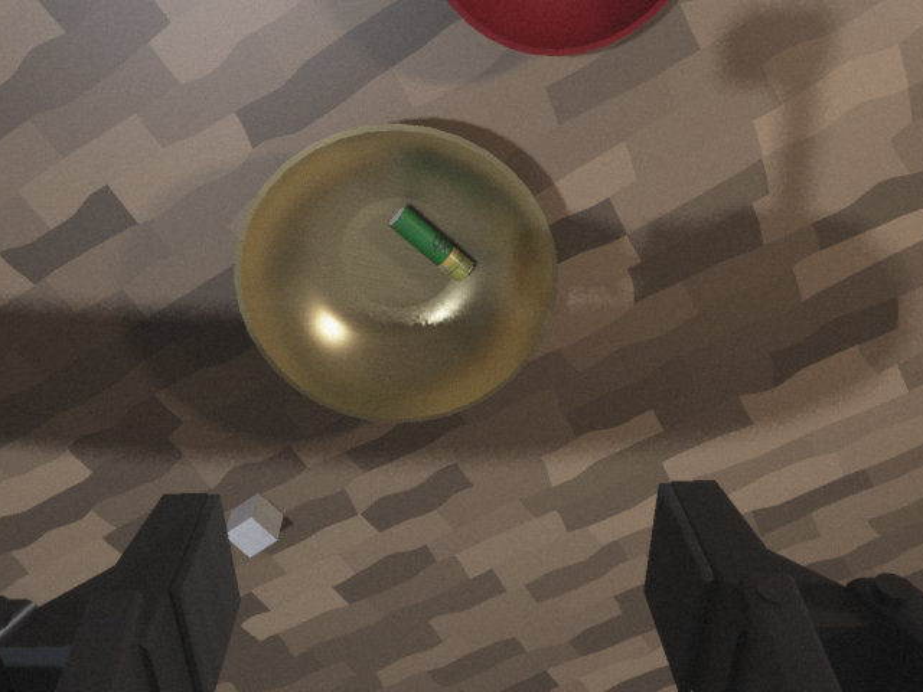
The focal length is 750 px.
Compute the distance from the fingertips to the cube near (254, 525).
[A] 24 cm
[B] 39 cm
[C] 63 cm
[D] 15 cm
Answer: B
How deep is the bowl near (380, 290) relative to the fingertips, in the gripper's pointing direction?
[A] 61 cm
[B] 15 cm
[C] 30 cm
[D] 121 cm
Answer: C
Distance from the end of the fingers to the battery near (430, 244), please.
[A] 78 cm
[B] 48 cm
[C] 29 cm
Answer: C
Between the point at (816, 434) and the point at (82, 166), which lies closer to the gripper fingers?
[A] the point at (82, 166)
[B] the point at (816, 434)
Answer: A
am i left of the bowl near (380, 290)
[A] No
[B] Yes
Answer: A
